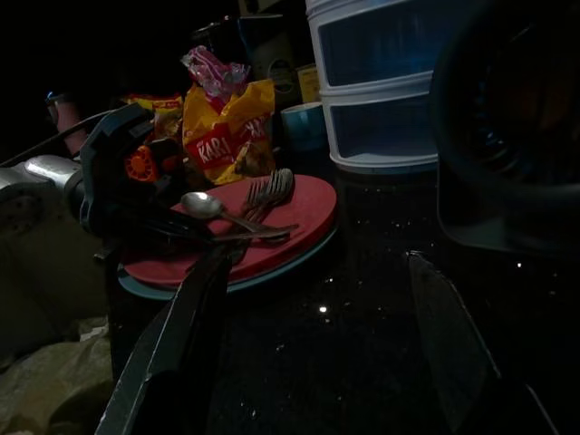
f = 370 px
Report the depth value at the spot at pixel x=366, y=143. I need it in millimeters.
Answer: It's about 544 millimeters away.
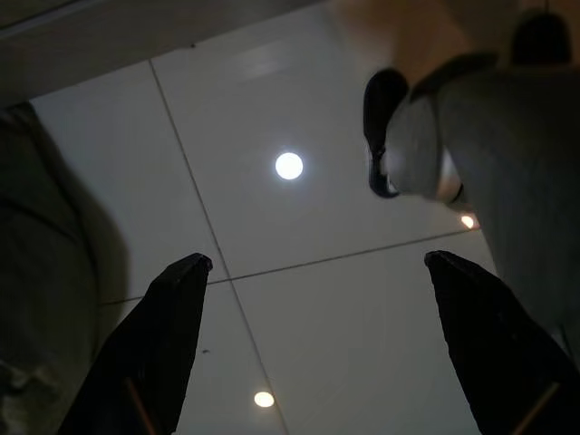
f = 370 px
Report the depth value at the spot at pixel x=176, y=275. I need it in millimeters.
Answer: It's about 93 millimeters away.
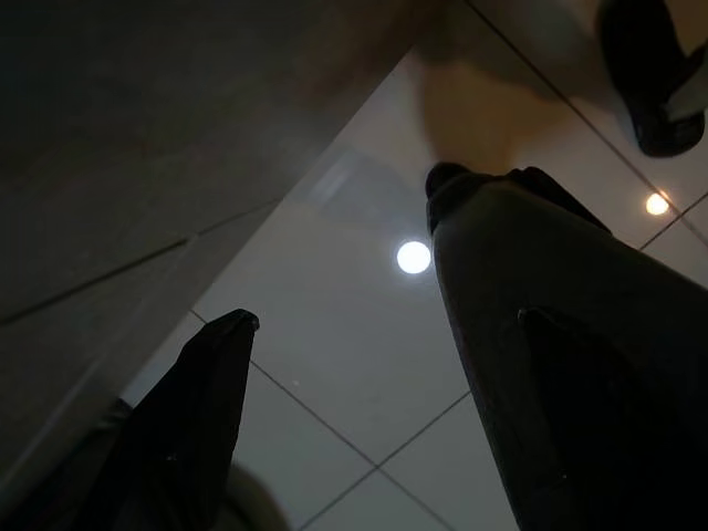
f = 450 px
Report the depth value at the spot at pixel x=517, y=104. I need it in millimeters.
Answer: It's about 550 millimeters away.
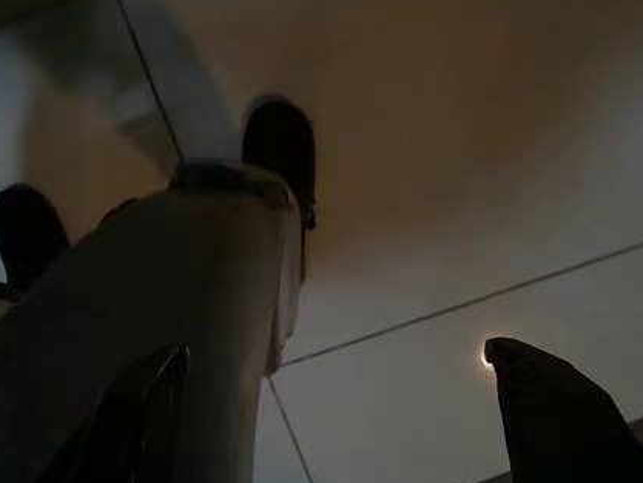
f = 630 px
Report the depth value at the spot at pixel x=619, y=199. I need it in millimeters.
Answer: It's about 615 millimeters away.
